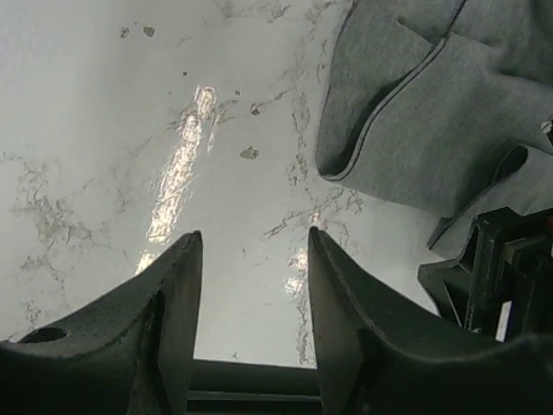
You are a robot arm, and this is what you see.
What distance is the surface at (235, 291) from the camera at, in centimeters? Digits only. 31.0
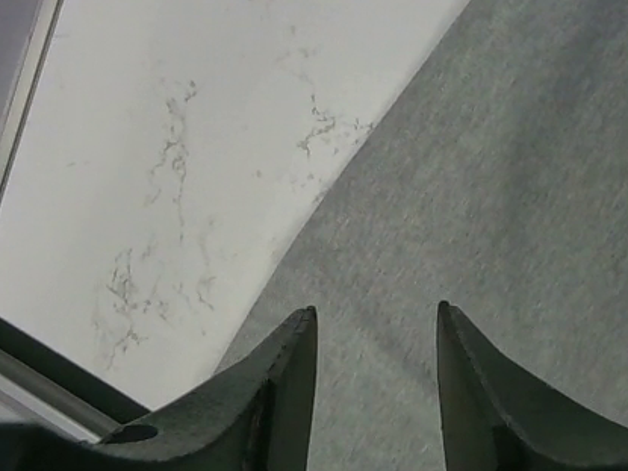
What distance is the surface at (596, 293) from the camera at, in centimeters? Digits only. 28.3
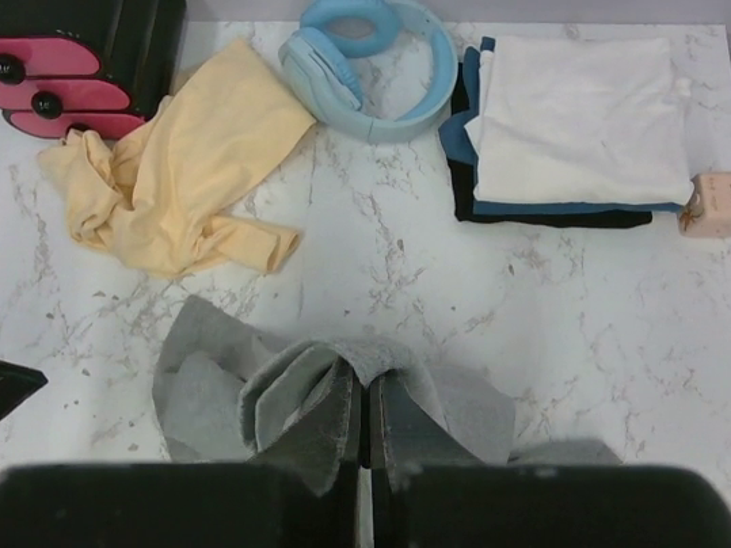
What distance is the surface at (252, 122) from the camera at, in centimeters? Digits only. 63.3
